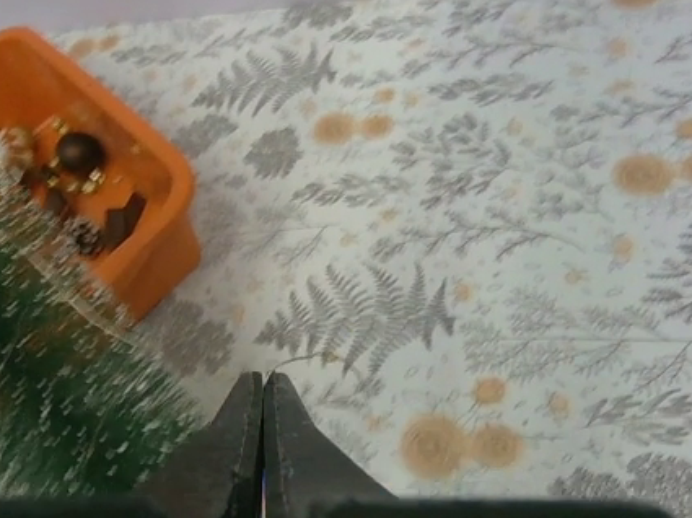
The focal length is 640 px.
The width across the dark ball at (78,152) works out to 4.9 cm.
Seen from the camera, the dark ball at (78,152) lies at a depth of 63.6 cm.
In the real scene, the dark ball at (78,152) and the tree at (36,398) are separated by 42.6 cm, point to point.
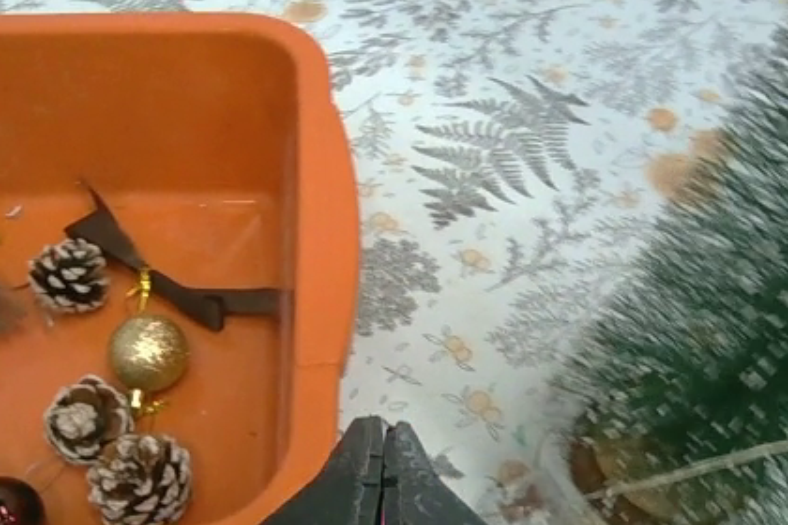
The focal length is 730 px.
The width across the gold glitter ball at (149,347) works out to 3.5 cm.
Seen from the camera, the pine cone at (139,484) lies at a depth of 30.1 cm.
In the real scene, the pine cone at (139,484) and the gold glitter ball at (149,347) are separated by 7.0 cm, point to point.
